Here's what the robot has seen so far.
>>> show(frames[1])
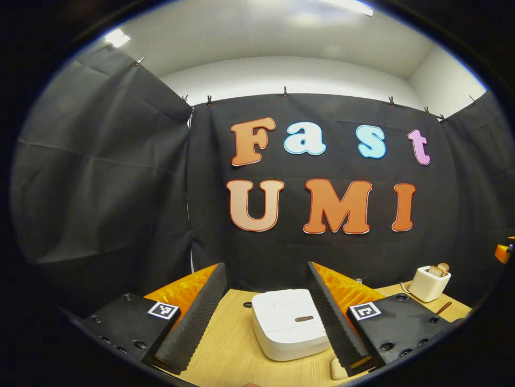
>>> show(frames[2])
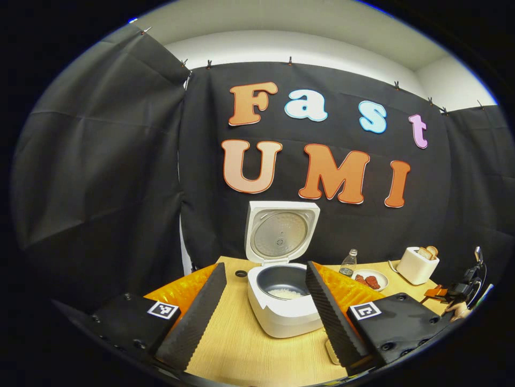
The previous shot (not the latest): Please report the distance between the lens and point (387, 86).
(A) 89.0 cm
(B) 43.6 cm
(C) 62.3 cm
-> A
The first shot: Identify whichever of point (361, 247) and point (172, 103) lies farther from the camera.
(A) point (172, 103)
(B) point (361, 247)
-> A
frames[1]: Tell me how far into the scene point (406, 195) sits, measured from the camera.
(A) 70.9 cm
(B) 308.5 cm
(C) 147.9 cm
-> A
